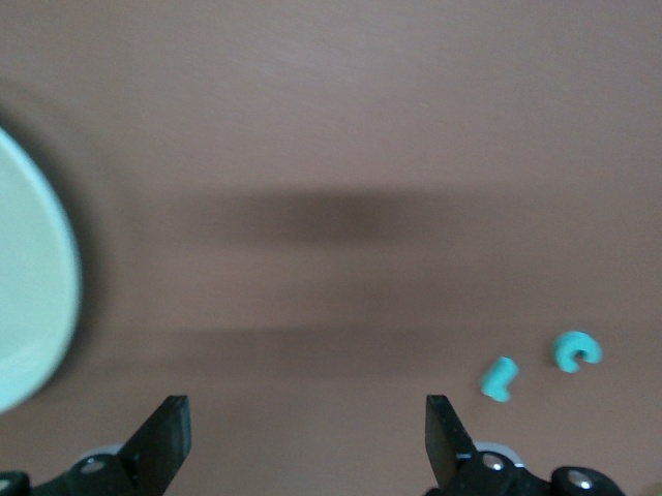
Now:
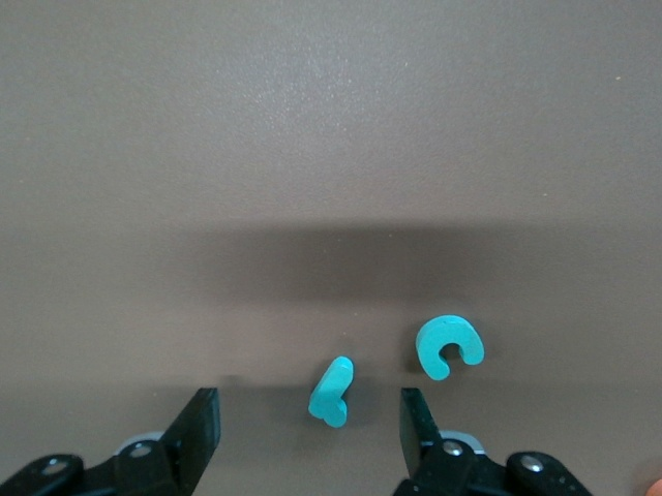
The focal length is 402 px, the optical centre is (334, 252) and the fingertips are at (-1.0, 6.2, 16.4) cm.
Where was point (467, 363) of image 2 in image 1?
[590, 362]
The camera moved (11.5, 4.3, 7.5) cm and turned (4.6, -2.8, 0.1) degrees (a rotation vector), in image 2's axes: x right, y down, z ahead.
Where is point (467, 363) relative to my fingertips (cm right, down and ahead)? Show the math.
Same point in image 1: (590, 362)
Lens distortion: small
With the camera's turn undone = (590, 362) rotated by (-4.6, 2.8, -0.1) degrees = (626, 401)
Parallax in x = 626 − 467 = 159 px
Pixels from centre = 626 − 334 = 292 px
Depth = (focal length × move right − pixels from centre × move ahead) ÷ parallax = (402 × 11.5 − 292 × 7.5) ÷ 159 = (4623 − 2190) ÷ 159 = 2433 ÷ 159 = 15.3 cm
Right of the camera = (x − centre x) × depth ÷ focal length = (467 − 334) × 15.3 ÷ 402 = 5.1 cm
Down from the camera = (y − centre y) × depth ÷ focal length = (363 − 252) × 15.3 ÷ 402 = 4.2 cm
Offset = (right, down, depth) − fingertips = (5.1, 4.2, 15.3) − (-1.0, 6.2, 16.4) = (6.1, -2.0, -1.1) cm
Is that point where the fingertips would close? no
